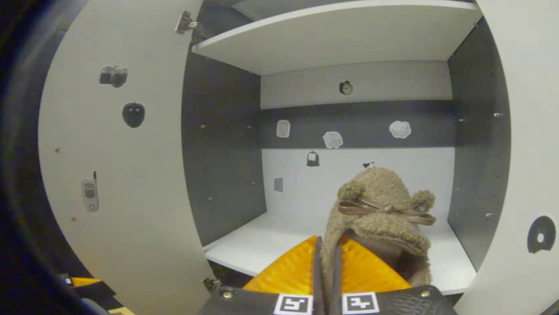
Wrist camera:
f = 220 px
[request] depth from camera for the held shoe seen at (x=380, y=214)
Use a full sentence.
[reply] The range from the camera to the held shoe seen at (x=380, y=214) is 0.130 metres.
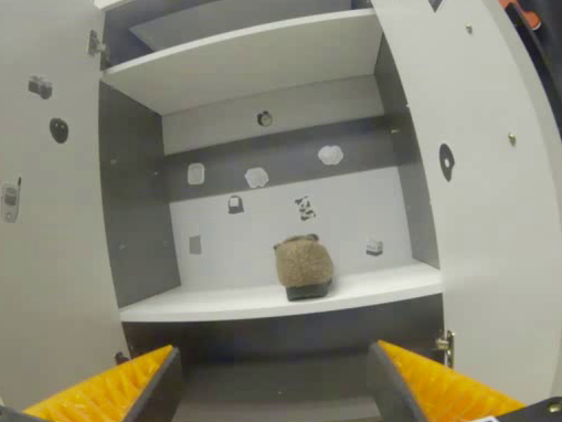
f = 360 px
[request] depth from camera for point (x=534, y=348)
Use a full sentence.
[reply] The range from the camera to point (x=534, y=348) is 0.176 metres.
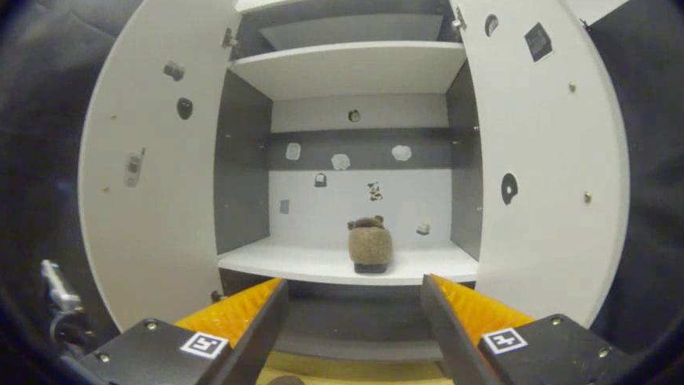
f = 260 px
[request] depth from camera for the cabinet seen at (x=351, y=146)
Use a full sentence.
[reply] The range from the camera to the cabinet seen at (x=351, y=146) is 0.668 metres.
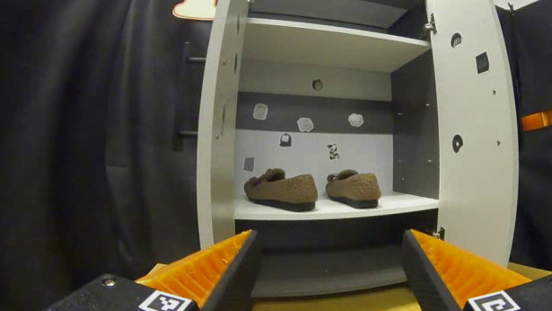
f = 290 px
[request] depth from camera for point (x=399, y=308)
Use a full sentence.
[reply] The range from the camera to point (x=399, y=308) is 0.561 metres.
